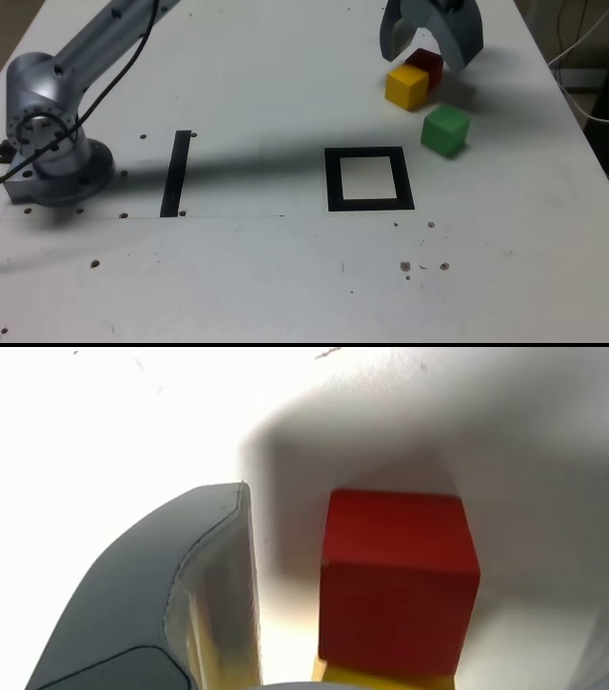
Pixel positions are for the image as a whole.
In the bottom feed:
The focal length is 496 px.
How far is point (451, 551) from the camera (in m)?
0.132
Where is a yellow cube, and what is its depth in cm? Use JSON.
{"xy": [389, 683], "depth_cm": 14.9}
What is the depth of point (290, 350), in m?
0.141
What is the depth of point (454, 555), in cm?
13.1
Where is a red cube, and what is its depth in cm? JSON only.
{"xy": [399, 577], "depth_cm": 13.0}
